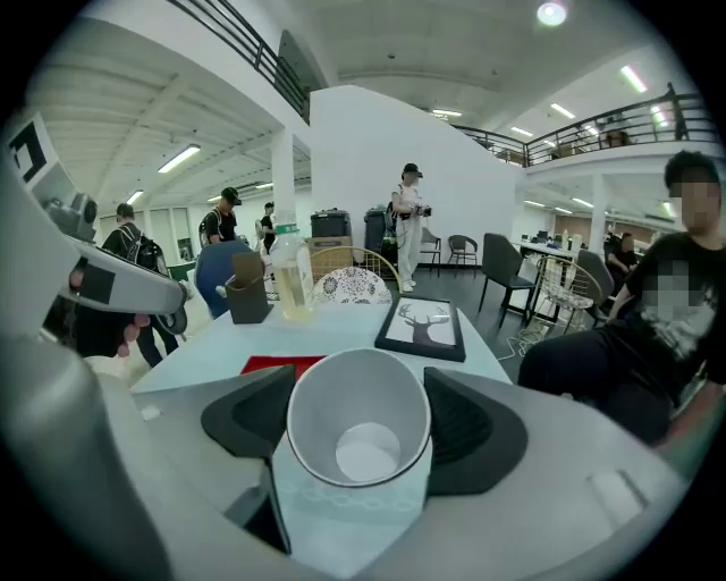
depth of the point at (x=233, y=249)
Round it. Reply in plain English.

Looks like 0.91 m.

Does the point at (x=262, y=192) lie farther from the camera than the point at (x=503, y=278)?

Yes

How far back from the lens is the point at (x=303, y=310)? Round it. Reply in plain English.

Its depth is about 0.37 m.

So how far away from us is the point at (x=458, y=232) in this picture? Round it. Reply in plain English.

2.65 m from the camera.

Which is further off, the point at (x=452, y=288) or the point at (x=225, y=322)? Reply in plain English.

I think the point at (x=452, y=288).

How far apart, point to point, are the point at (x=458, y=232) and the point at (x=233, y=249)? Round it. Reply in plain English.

That's roughly 3.10 m.

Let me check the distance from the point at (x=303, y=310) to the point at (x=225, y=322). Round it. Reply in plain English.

0.22 m or so.

